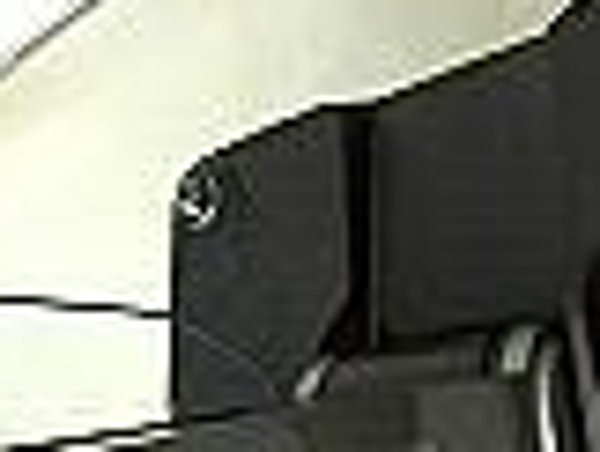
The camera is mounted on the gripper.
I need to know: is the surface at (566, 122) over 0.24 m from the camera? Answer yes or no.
Yes.
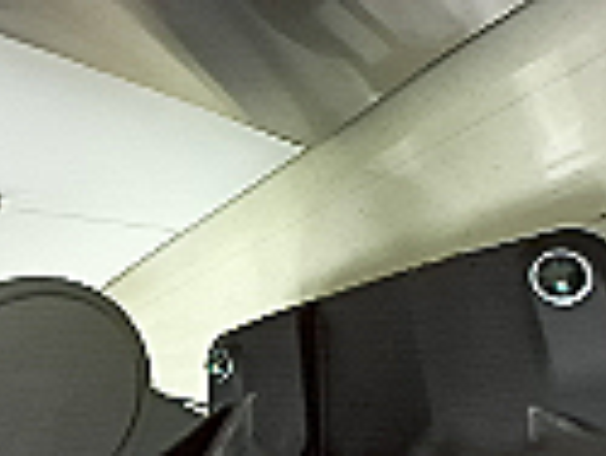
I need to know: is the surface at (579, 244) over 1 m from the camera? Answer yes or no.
No.
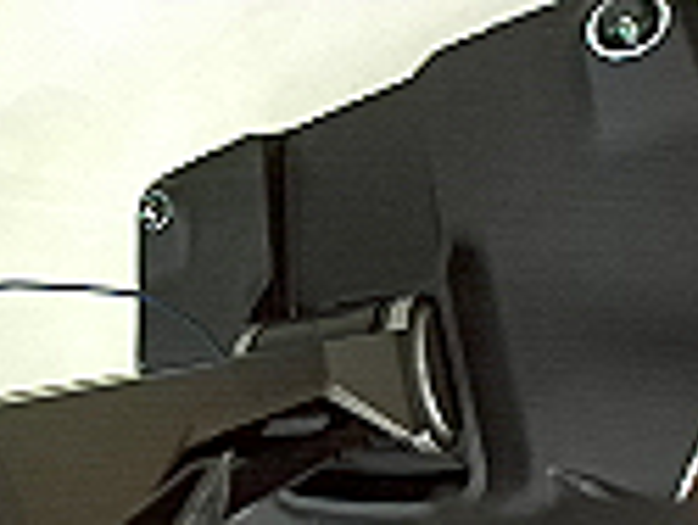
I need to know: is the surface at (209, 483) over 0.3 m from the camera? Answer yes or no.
No.
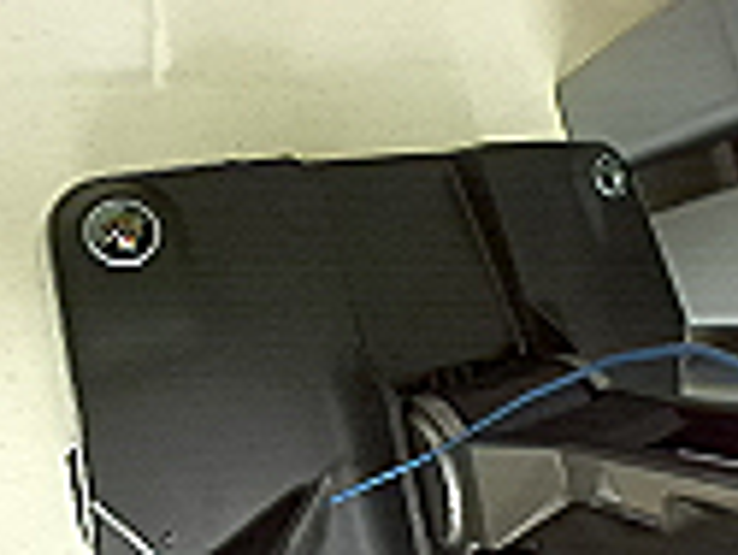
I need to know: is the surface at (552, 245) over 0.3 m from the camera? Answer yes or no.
Yes.
